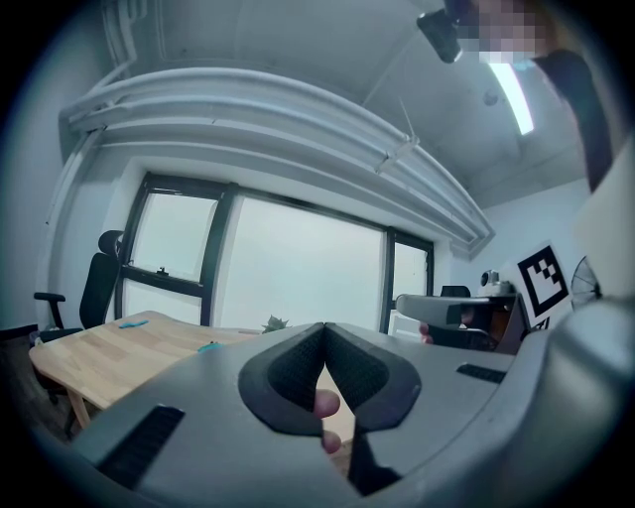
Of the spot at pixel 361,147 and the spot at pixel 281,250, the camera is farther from the spot at pixel 281,250.
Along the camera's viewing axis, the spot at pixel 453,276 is 1.67 metres out.
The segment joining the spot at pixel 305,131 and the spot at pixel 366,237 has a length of 1.17 metres.
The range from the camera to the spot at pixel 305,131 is 0.79 metres.
